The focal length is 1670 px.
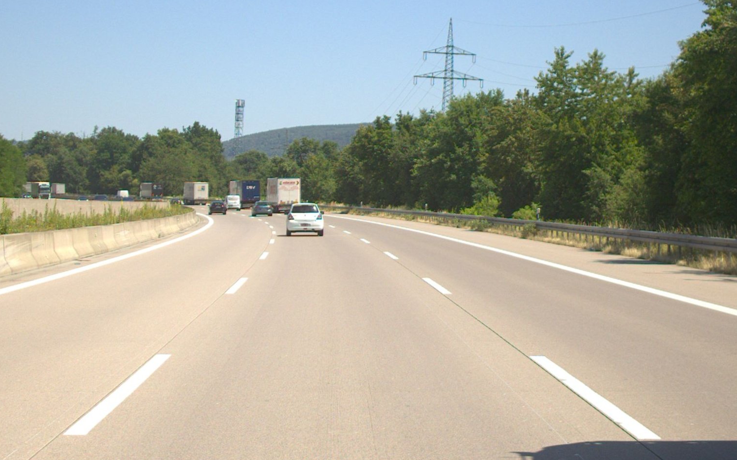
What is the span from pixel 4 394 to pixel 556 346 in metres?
6.99

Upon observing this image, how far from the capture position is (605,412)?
12.6m

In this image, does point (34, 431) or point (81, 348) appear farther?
point (81, 348)

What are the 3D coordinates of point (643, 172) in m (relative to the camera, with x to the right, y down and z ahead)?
(11.66, -2.43, 70.82)

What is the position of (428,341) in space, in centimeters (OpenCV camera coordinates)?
(69, 126, 1907)

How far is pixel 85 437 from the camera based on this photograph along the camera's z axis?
36.3 feet

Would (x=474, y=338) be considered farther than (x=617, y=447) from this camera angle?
Yes

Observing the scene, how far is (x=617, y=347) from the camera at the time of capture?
1837 cm

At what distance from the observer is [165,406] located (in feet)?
41.7

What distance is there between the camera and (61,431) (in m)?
11.3

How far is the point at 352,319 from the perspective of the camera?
886 inches

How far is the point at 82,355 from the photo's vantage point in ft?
55.7

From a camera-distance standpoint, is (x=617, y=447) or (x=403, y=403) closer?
(x=617, y=447)

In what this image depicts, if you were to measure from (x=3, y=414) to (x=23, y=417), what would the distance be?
0.73 ft

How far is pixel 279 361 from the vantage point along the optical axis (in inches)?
653

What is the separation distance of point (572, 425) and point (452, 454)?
67.7 inches

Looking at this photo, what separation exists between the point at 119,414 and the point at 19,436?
4.48 ft

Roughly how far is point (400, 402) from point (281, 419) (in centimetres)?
145

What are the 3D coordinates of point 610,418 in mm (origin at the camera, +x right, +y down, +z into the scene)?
(1769, 1371, 12205)

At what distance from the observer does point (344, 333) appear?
1986 cm

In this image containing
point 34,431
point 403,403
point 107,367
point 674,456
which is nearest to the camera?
point 674,456

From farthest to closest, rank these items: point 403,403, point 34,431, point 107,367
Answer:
1. point 107,367
2. point 403,403
3. point 34,431

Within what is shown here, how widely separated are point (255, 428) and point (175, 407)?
136 cm
